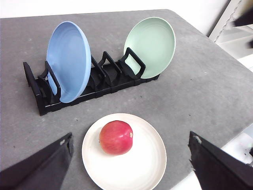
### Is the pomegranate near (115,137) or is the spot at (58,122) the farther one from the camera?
the spot at (58,122)

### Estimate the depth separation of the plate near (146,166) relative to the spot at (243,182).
360 mm

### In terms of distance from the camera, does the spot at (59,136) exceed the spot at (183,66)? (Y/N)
N

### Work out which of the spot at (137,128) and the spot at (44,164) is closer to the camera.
the spot at (44,164)

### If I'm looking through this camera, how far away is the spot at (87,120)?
485 mm

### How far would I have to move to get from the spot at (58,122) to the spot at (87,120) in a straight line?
74 mm

